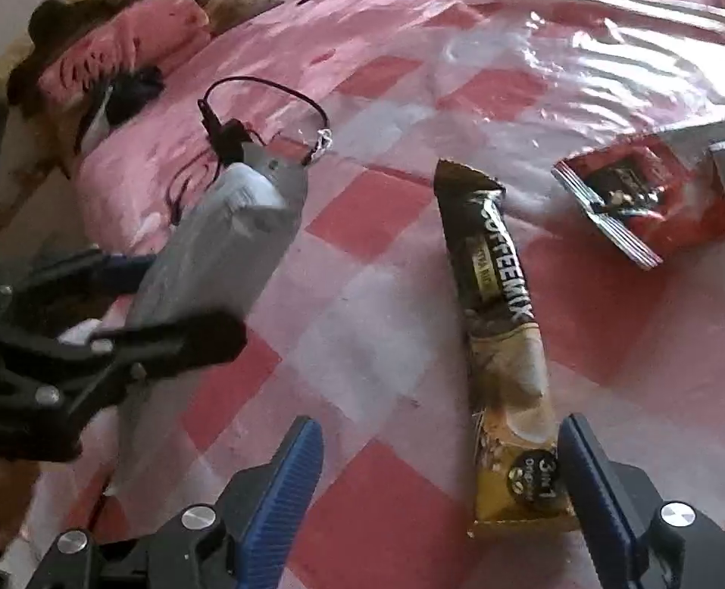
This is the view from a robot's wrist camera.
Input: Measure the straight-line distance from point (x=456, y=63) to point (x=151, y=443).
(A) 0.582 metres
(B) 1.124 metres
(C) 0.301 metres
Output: C
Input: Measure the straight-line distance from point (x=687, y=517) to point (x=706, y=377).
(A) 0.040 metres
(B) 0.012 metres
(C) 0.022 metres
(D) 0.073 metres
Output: D
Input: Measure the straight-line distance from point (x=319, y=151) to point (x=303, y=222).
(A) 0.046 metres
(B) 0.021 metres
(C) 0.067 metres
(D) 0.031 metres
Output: C
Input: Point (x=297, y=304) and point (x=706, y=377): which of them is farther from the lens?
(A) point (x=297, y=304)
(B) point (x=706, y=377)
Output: A
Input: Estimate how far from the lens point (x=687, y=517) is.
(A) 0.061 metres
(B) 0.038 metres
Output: A
